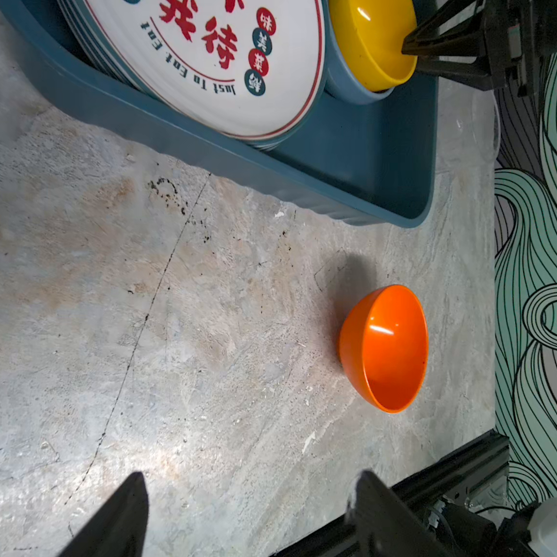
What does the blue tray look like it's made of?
Plastic, it seems

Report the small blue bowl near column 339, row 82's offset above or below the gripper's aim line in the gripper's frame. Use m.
Up 0.119 m

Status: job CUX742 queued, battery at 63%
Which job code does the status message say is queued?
The queued job is CUX742.

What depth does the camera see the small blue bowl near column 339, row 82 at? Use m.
0.291 m

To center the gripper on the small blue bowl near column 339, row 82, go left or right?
Right

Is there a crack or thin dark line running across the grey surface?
Yes, there is

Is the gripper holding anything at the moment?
No, its fingers look empty and aren't touching anything.

